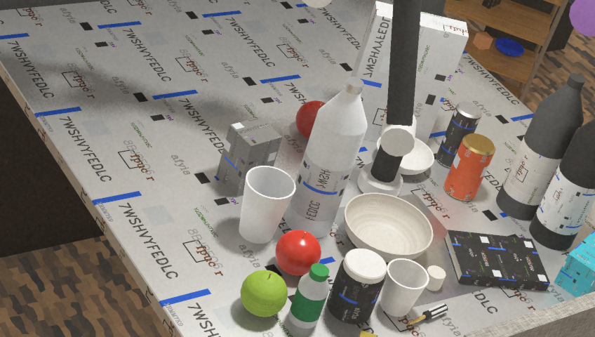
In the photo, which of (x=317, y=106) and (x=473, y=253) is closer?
(x=473, y=253)

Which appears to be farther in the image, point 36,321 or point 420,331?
point 36,321

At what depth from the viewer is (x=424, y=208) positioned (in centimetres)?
222.9

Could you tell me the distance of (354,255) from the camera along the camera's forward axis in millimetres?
1898

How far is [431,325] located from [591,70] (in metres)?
2.654

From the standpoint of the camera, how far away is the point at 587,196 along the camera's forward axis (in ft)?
7.062

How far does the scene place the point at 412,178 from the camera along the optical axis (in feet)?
7.541

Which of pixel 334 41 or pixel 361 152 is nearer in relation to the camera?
pixel 361 152

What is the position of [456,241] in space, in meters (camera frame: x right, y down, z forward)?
(0.291, 0.134, 2.138)

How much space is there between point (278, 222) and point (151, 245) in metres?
0.224

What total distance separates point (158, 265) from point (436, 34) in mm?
704

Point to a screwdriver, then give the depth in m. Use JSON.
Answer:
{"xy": [431, 313], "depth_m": 1.977}

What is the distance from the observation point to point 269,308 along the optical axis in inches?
72.95

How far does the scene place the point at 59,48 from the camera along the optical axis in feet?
7.693

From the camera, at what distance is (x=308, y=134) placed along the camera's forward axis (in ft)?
7.488

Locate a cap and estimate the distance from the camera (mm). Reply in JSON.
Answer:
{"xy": [435, 277], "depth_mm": 2030}

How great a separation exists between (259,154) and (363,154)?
31.2cm

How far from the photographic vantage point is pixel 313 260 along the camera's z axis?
1.955 meters

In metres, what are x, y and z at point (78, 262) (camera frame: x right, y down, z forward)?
(-0.547, 0.234, 2.921)
